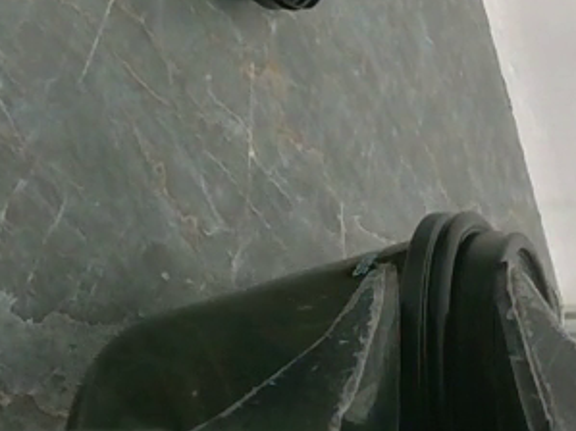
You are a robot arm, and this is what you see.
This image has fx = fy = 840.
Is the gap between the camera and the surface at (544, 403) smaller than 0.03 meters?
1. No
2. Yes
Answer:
1
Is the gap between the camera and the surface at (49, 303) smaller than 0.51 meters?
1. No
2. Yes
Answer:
2
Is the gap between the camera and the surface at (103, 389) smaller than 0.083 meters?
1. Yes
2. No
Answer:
2
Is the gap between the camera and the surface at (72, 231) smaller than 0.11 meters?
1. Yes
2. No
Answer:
2
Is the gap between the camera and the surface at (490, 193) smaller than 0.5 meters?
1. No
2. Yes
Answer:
1
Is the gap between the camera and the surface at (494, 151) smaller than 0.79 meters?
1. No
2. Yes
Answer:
2
